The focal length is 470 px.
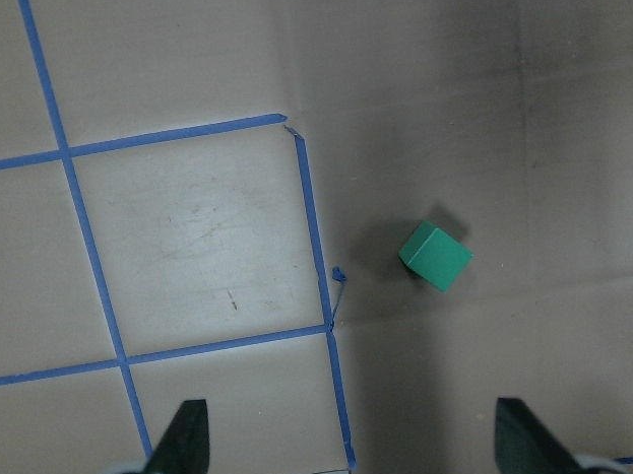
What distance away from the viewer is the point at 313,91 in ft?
1.575

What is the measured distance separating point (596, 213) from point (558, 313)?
0.121 m

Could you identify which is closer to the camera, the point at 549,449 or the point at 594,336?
the point at 549,449

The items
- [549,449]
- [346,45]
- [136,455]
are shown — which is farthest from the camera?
[136,455]

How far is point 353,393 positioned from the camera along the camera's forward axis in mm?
557

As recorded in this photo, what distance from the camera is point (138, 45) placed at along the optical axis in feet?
1.523

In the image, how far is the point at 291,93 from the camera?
48.0 centimetres

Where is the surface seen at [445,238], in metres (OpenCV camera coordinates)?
(0.128, 0.001, 0.468)

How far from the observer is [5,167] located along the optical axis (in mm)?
484

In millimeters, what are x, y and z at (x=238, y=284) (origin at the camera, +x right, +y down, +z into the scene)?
(-87, 53, 522)

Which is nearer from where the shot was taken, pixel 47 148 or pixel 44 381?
pixel 47 148

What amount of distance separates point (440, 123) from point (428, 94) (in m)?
0.032

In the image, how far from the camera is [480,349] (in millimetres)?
551

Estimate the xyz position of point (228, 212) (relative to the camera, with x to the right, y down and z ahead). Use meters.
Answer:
(-0.094, -0.026, 0.504)

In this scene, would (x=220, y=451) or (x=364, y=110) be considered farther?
(x=220, y=451)

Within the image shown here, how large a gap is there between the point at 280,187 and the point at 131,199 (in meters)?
0.157

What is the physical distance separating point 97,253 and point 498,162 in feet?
1.448

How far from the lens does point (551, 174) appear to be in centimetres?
50.8

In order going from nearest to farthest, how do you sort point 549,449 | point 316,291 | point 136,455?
point 549,449, point 316,291, point 136,455

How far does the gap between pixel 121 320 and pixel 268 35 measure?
344mm

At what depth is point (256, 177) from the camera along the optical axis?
1.630 feet

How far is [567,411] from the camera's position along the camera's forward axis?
1.882ft

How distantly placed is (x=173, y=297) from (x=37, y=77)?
0.855ft
